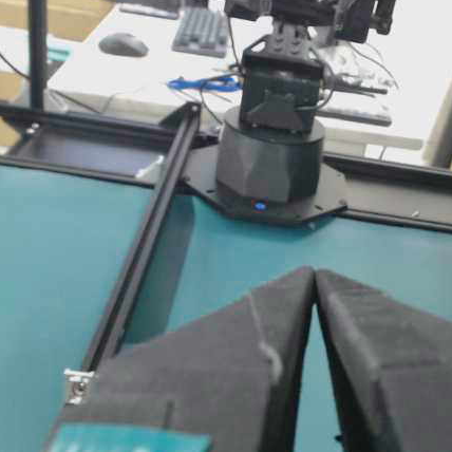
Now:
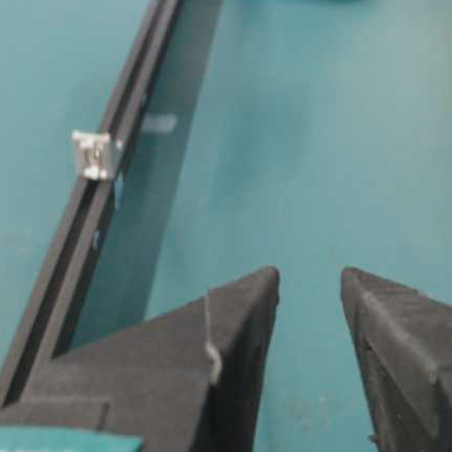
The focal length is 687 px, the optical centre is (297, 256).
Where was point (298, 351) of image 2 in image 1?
out of view
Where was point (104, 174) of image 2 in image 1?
[85, 404]
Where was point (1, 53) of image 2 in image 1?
[0, 288]
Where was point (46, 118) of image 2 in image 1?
[35, 348]
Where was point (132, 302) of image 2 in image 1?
out of view
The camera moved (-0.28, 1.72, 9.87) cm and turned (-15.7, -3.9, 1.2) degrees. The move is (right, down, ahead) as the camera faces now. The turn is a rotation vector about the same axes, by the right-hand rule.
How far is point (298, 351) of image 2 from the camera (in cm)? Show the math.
In image 1: out of view, so can't triangulate
Depth by eye ~ 35.9 cm
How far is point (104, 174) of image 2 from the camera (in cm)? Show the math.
In image 1: (85, 404)
Lens distortion: small
With the camera's turn undone = (85, 404) rotated by (15.7, 3.9, -1.2) degrees = (140, 216)
Shift in y = 216 - 174 = 42 px
Pixels from centre = 216 - 256 = -40 px
Depth = (focal length * move down - pixels from centre * move ahead) / shift = (687 * 1.72 - (-40) * 9.87) / 42 = (1181.64 - (-394.8)) / 42 = 1576.44 / 42 = 37.5 cm
